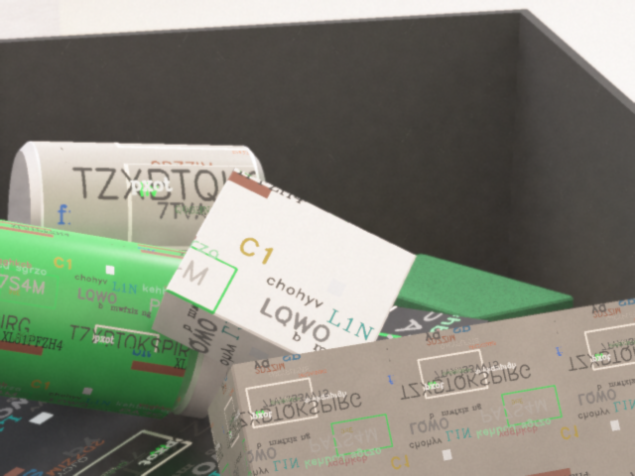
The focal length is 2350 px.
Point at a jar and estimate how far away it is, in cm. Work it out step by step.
Location: (94, 326)
Endpoints: (98, 408), (122, 241)
Size in pixels = √((122 − 98)² + (408 − 241)²) = 169 px
Real size ≈ 7.0 cm
Distance = focal length × real size ÷ size in pixels = 2350 × 7.0 ÷ 169 = 97.3 cm
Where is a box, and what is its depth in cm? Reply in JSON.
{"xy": [278, 279], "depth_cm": 94.6}
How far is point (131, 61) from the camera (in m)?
1.219
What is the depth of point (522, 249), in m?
1.290
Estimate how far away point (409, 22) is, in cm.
124.8
